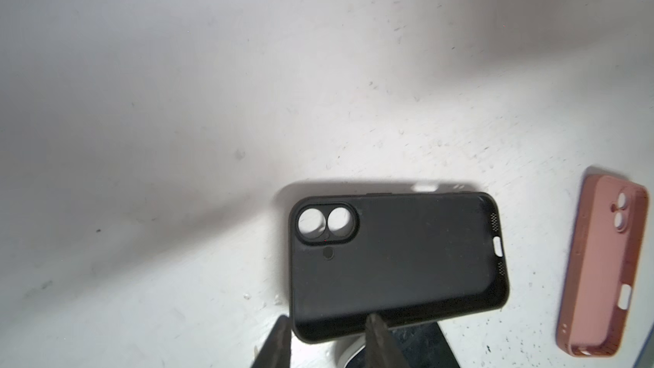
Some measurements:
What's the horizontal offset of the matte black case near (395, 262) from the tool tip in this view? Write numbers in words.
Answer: Five centimetres right
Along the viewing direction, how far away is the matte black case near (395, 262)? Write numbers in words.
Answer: Seventeen centimetres
